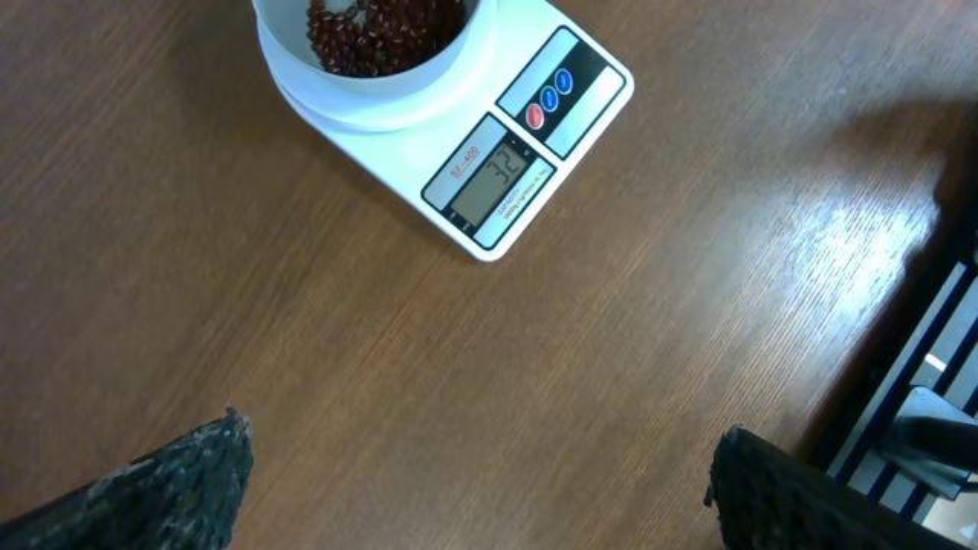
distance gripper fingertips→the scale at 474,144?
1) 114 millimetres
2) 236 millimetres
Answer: 2
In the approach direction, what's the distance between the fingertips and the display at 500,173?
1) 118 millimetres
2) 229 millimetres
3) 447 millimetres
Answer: 2
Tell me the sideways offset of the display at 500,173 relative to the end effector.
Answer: right: 7 millimetres
